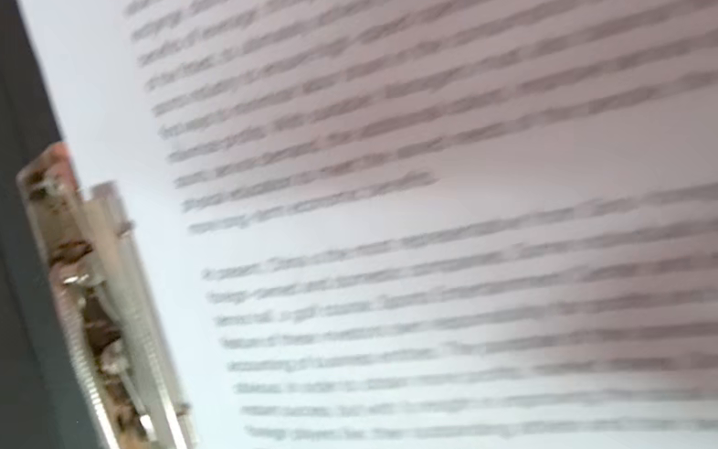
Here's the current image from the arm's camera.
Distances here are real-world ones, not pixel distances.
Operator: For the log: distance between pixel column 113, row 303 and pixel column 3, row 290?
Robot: Around 4.6 cm.
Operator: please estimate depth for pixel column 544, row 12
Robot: Around 11.4 cm.
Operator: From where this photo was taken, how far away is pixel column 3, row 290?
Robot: Around 17.8 cm.
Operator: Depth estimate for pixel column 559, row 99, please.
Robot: Around 11.6 cm.
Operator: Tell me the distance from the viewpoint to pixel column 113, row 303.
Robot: Around 16.3 cm.
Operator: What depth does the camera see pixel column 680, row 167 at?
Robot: Around 11.5 cm.
